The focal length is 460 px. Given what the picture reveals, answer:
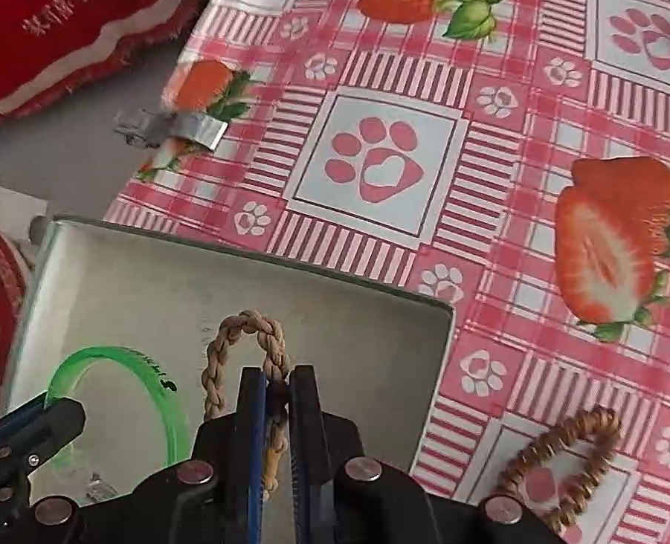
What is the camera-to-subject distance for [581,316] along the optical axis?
0.562 ft

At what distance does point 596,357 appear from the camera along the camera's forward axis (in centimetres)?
16.6

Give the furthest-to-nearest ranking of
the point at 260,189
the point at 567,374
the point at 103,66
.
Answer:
the point at 103,66
the point at 260,189
the point at 567,374

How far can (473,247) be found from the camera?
0.627 ft

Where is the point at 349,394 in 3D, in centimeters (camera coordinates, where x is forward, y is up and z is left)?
(18.4, -5.1, -0.7)

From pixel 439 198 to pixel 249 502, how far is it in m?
0.160

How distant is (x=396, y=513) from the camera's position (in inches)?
2.58

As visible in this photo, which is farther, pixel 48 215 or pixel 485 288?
pixel 48 215

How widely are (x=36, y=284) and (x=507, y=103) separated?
0.259 metres

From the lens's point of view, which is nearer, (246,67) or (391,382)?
(391,382)

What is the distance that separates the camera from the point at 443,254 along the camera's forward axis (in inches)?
7.66

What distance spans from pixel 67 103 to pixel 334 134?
48.37 inches

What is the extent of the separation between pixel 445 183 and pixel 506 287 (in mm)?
54

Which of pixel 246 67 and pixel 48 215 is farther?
pixel 48 215

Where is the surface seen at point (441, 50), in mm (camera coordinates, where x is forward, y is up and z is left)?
(216, 115, -59)

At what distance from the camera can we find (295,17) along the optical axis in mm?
251

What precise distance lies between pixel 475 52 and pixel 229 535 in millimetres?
232

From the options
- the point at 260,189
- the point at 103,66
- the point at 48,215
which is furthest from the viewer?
the point at 48,215

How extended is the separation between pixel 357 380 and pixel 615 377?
0.364 feet

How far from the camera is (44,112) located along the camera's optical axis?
1.116 meters

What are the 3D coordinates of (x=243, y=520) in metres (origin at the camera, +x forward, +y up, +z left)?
(0.066, -0.041, 0.014)

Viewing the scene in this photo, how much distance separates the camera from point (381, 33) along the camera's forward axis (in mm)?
228

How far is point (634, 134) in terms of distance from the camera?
178mm
